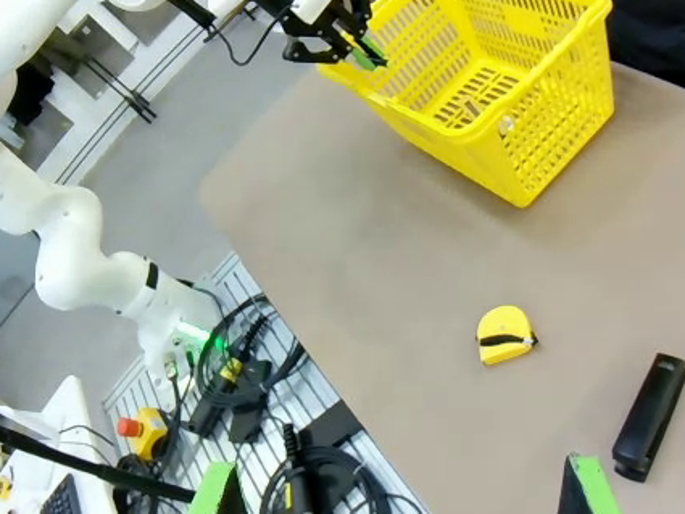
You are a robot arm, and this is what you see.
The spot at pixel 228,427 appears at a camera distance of 1000 millimetres.
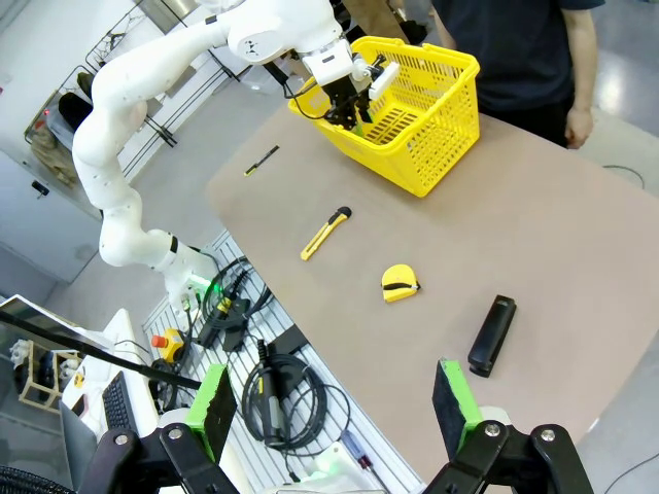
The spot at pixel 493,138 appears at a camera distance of 686 millimetres.
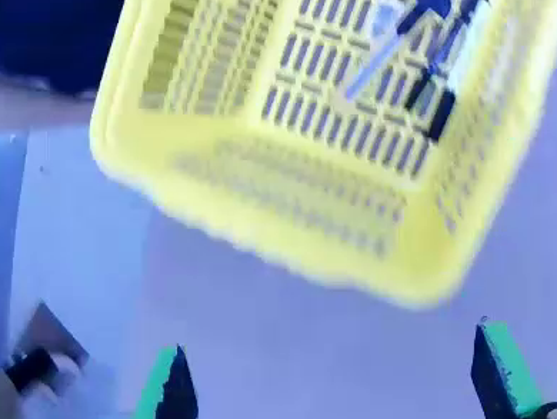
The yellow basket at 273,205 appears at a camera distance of 352 millimetres.
